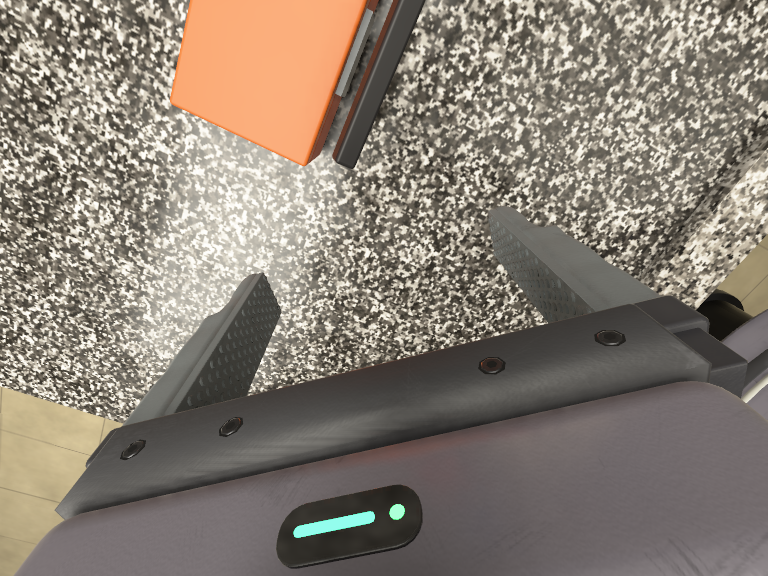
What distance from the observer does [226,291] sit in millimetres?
440

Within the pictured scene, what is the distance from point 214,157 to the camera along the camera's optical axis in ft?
1.232

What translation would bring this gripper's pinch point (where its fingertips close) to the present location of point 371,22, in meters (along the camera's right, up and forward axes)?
(-0.007, 0.191, 0.103)

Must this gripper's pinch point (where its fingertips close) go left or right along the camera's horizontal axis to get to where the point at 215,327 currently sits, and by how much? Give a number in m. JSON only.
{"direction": "left", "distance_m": 0.060}

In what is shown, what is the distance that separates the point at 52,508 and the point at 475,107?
2.923 m

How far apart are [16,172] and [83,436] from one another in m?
2.017

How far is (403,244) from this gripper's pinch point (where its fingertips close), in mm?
235

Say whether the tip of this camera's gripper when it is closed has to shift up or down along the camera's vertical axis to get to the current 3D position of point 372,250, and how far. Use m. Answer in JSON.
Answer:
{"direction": "up", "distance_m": 0.030}

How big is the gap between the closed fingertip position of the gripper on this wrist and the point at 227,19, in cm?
21.8

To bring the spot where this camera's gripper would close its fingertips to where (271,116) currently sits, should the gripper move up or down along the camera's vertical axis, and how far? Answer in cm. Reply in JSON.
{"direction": "up", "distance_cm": 11.9}

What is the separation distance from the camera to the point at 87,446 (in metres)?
1.876

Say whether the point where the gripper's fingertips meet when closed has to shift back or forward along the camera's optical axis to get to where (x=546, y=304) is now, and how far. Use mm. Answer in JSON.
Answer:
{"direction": "back", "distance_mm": 62}

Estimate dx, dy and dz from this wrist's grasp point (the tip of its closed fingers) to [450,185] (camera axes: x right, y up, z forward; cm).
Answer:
(7.1, 9.4, 20.3)

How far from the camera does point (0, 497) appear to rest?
203.8 cm

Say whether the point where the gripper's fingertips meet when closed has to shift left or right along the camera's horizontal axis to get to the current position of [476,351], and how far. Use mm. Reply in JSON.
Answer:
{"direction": "right", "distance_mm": 20}

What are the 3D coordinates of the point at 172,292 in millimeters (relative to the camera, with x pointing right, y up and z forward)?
(-247, -5, 440)

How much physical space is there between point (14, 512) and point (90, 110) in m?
2.854

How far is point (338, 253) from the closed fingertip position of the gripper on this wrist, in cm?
24.1

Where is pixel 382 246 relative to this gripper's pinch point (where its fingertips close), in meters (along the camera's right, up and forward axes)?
(0.001, 0.034, 0.232)

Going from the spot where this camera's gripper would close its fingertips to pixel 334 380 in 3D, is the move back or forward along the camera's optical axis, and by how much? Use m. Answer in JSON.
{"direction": "back", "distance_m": 0.109}
